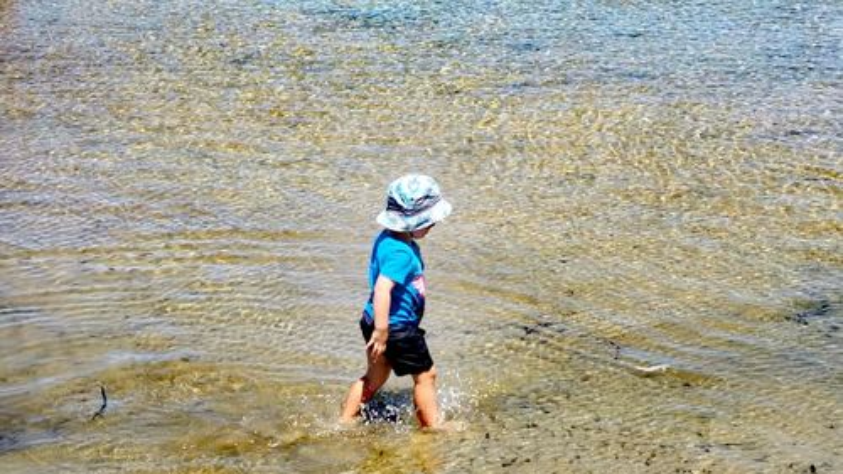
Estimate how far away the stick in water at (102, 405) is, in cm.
537.7
